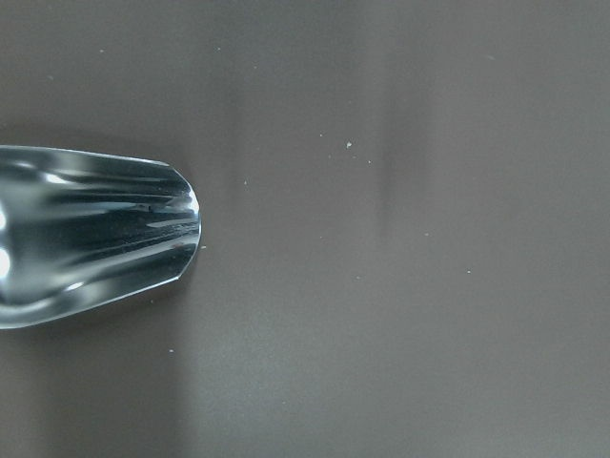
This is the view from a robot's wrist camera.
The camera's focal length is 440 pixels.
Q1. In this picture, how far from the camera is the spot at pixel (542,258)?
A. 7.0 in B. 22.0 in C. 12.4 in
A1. C

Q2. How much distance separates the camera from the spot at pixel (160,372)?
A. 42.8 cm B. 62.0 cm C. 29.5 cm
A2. C

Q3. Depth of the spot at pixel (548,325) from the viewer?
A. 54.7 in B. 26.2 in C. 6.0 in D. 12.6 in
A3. D

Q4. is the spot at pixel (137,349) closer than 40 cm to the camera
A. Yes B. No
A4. A

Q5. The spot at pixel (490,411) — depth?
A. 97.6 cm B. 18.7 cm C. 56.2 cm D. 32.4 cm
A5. D

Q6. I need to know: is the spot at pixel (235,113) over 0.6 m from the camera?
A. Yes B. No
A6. B

